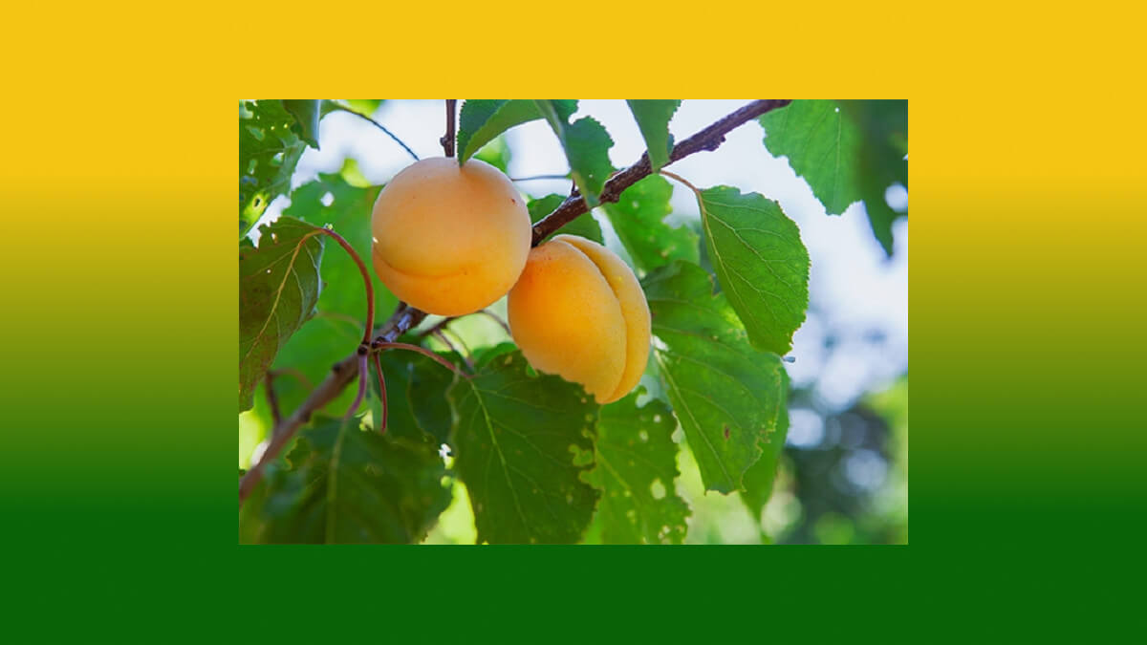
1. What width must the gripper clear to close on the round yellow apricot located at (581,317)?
5 centimetres
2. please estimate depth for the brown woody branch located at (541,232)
44 centimetres
